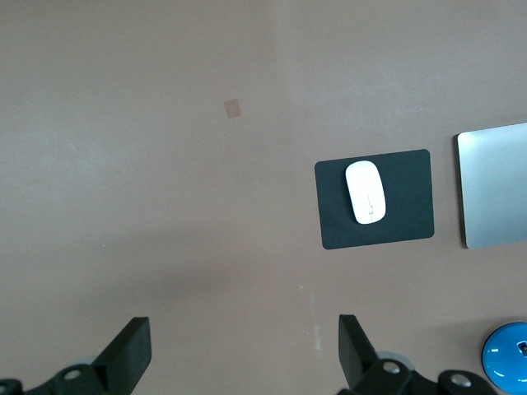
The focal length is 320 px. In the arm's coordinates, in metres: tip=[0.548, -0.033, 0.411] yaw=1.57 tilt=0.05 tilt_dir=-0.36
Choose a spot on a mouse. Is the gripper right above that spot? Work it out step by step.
Mouse: at (363, 177)
Where the gripper would land: (264, 204)
Gap right in the picture ≈ 0.174 m
Gap up in the picture ≈ 0.045 m
Picture right, in the arm's axes = (cos(yaw), sin(yaw)) = (cos(1.57), sin(1.57)) = (0.001, 1.000)
Picture up, in the arm's axes = (-sin(yaw), cos(yaw)) = (-1.000, 0.001)
Move = gap right × picture right + gap up × picture up = 0.174 × (0.001, 1.000) + 0.045 × (-1.000, 0.001) = (-0.045, 0.174) m
Goal = tip + move = (0.548, -0.033) + (-0.045, 0.174) = (0.503, 0.141) m
Distance to move = √((-0.045)² + 0.174²) = 0.180 m
Lined up (within 0.02 m)? 0.180 ≥ 0.02, so no
